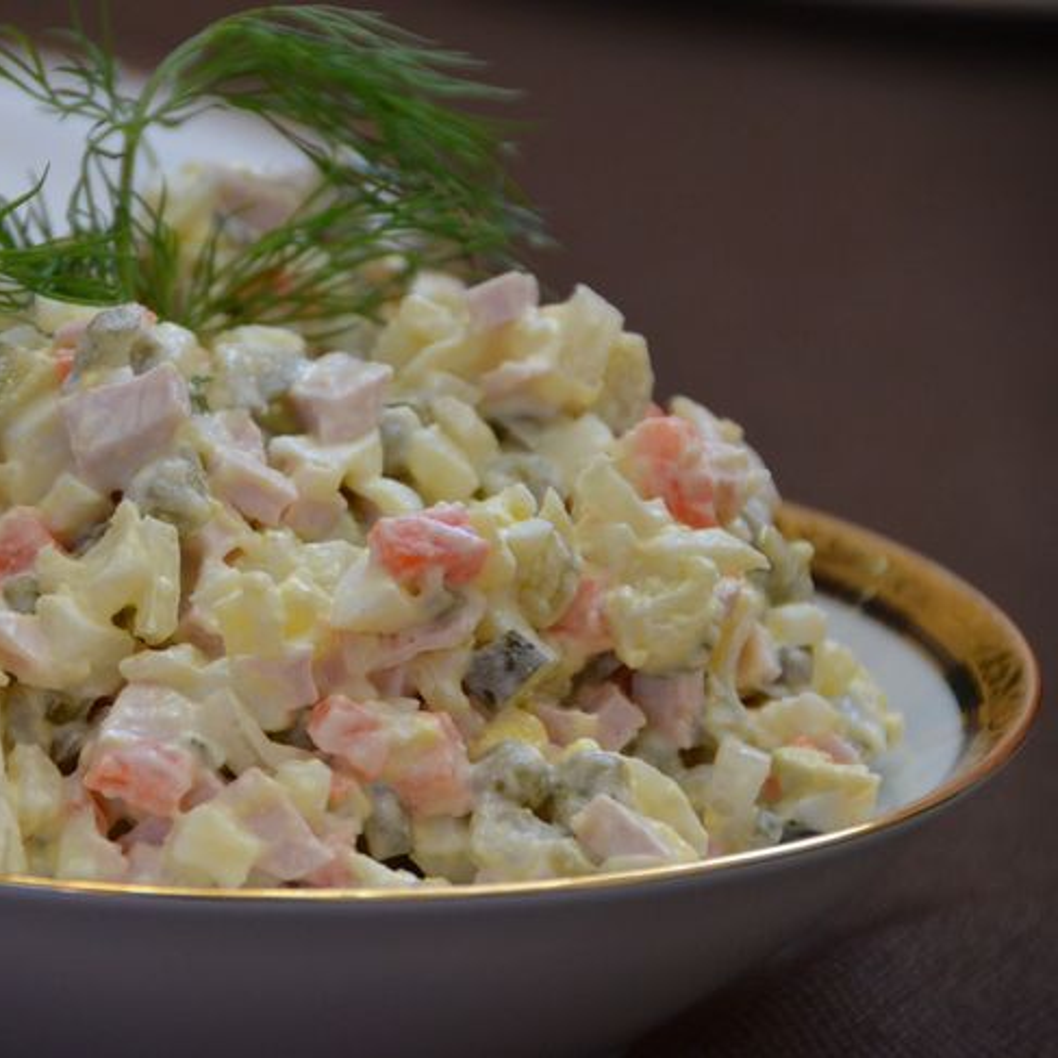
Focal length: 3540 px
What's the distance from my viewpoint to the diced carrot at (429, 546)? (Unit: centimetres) The diced carrot at (429, 546) sits 39.0 cm from the camera.
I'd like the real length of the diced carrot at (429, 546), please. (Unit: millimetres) At its longest, the diced carrot at (429, 546) measures roughly 13 mm.
